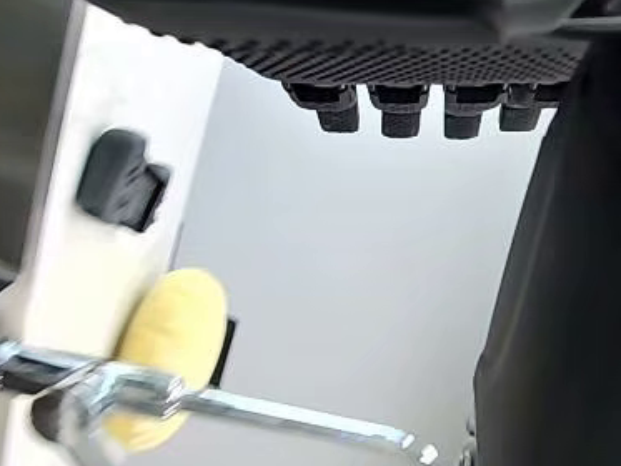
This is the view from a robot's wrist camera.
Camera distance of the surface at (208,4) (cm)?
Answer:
~5.5cm
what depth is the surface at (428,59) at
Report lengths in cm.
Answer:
~6.6cm
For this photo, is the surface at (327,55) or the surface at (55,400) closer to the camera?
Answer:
the surface at (327,55)
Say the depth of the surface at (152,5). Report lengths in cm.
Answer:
~5.7cm
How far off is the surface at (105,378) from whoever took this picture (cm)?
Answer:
~42.9cm
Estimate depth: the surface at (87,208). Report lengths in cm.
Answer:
~52.1cm
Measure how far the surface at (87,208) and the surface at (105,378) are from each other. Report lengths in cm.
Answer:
~17.1cm
